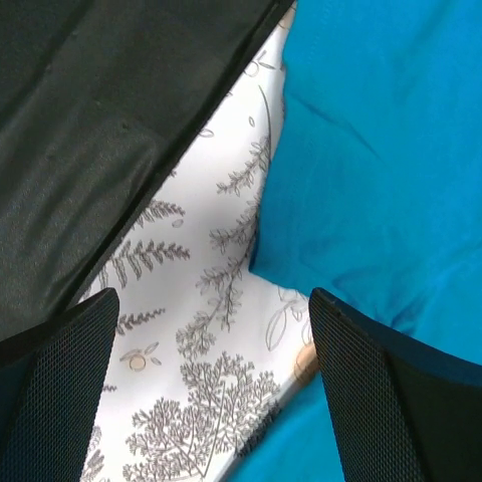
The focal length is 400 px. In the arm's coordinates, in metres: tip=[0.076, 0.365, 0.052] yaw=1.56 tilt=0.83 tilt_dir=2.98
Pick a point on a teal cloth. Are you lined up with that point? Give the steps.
Teal cloth: at (400, 201)
Where the gripper would land if lowered vertically: (201, 282)
Offset right in the picture ≈ 0.098 m
Offset up in the picture ≈ 0.039 m
Picture right, in the arm's axes = (cos(yaw), sin(yaw)) = (cos(1.56), sin(1.56)) = (0.011, 1.000)
Picture up, in the arm's axes = (-sin(yaw), cos(yaw)) = (-1.000, 0.011)
Move = offset right × picture right + offset up × picture up = 0.098 × (0.011, 1.000) + 0.039 × (-1.000, 0.011) = (-0.038, 0.098) m
New position = tip + move = (0.076, 0.365) + (-0.038, 0.098) = (0.038, 0.463) m
Length of the move = √((-0.038)² + 0.098²) = 0.105 m
Lined up (within 0.02 m)? 0.105 ≥ 0.02, so no
